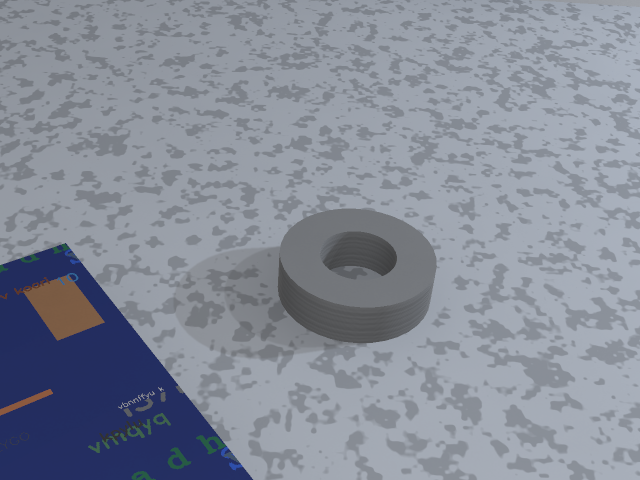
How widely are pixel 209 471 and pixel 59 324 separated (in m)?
0.089

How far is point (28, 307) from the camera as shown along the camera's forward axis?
1.181ft

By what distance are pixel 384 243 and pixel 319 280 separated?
4.0 cm

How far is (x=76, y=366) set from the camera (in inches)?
13.30

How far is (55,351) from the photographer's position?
0.343m

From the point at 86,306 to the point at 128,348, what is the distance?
0.029m

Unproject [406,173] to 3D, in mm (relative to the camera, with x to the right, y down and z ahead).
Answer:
(43, -33, 480)

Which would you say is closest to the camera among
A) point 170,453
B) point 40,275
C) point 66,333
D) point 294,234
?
point 170,453

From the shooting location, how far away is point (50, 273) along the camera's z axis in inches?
14.81

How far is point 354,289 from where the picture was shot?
0.377m

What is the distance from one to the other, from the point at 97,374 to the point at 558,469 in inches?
6.50

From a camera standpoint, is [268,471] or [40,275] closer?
[268,471]

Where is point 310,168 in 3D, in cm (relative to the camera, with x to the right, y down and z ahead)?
(-0.5, -3.6, 47.8)

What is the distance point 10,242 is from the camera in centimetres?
41.6

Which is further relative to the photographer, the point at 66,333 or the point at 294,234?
the point at 294,234

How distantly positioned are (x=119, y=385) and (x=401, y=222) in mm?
145

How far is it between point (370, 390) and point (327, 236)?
0.241 feet

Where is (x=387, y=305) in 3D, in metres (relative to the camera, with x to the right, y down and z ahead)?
(0.026, 0.025, 0.371)

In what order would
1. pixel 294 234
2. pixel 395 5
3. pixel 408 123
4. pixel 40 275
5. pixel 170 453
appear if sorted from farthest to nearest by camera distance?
pixel 395 5
pixel 408 123
pixel 294 234
pixel 40 275
pixel 170 453

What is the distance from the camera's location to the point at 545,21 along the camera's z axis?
63.6cm

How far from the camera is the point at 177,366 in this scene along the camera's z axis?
0.364 meters

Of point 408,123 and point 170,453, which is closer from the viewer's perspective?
point 170,453

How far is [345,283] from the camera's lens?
380 millimetres
